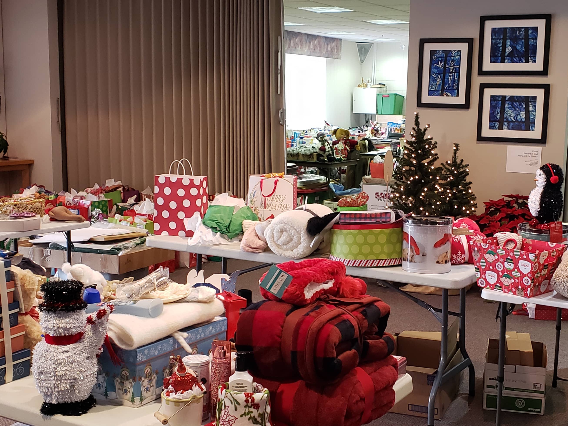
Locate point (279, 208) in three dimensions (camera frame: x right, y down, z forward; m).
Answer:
(-0.02, -0.02, 3.19)

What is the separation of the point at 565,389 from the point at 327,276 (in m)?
2.23

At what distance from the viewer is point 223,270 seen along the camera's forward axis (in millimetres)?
3199

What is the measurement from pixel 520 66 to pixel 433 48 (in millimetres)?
731

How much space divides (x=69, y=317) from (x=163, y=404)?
0.28 metres

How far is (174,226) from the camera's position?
3240 mm

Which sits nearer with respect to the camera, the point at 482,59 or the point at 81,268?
the point at 81,268

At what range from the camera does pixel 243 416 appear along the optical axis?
4.52 ft

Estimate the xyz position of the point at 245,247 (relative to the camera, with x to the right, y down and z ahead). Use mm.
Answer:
(-160, 145, 2867)

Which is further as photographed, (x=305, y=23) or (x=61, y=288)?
(x=305, y=23)

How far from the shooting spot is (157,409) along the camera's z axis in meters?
1.55

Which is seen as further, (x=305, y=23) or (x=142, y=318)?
(x=305, y=23)

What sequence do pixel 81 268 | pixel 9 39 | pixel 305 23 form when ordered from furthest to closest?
pixel 305 23 > pixel 9 39 > pixel 81 268

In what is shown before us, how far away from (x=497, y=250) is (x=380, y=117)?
1216 centimetres

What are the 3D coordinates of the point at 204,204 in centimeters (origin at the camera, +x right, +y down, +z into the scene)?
(-37, -4, 323)

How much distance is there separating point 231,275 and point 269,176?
789 millimetres

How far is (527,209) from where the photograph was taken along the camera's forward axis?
4.92 m

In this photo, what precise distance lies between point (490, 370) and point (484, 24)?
10.2ft

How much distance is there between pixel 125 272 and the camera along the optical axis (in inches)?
216

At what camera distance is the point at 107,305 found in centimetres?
152

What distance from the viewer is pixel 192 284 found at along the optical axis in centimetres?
207

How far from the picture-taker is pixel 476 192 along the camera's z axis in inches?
214

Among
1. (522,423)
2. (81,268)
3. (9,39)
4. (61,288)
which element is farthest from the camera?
(9,39)
